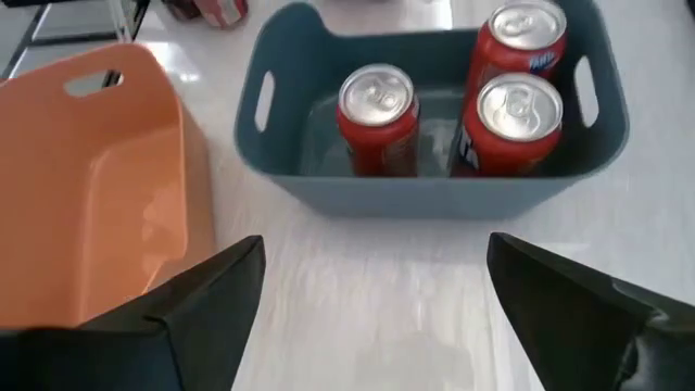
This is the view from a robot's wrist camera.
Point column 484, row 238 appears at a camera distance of 33.4 cm.
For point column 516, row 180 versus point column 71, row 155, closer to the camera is point column 516, row 180.
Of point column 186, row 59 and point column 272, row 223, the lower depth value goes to point column 272, row 223.
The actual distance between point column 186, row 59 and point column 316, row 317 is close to 40.4 cm.
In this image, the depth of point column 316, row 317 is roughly 33.0 cm.
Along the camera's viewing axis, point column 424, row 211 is 31.5 cm out.
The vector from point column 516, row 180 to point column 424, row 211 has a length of 10.3 cm.
